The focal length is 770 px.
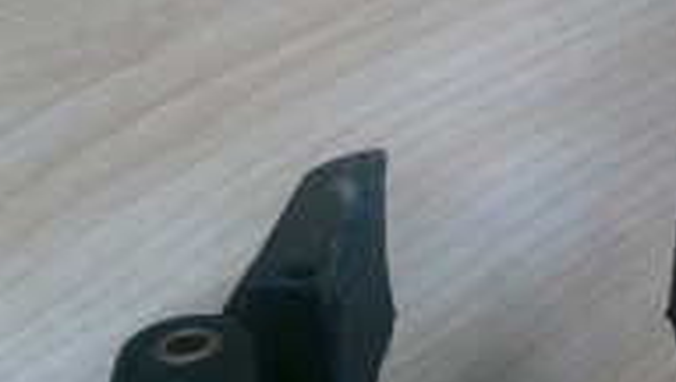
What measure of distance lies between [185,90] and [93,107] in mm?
18

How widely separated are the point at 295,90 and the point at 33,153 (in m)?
0.052

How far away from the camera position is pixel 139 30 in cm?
17.6

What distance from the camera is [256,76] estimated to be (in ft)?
0.552

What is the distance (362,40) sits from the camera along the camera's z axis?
0.568 ft

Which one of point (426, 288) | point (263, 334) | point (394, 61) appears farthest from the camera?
point (394, 61)

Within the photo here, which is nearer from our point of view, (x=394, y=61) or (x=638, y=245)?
(x=638, y=245)

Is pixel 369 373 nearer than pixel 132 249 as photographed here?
Yes

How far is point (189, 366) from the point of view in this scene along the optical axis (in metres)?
0.071

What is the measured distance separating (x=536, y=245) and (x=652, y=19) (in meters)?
0.071

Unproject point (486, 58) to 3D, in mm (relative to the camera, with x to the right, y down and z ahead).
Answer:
(34, -30, 169)

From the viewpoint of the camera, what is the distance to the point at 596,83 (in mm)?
164

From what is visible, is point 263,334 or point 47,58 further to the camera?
point 47,58

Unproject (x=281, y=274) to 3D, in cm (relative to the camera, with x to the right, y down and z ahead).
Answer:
(-0.5, 0.8, 7.7)

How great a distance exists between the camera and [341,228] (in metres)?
0.085

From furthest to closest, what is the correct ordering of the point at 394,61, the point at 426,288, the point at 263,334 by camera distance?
1. the point at 394,61
2. the point at 426,288
3. the point at 263,334

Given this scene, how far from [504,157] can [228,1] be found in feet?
0.240

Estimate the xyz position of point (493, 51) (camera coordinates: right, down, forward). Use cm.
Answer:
(3.5, -3.2, 17.0)

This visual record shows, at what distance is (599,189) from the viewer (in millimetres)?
149

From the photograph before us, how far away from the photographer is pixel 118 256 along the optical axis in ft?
0.479

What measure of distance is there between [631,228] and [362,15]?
0.253 ft

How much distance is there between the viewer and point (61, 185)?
0.508ft
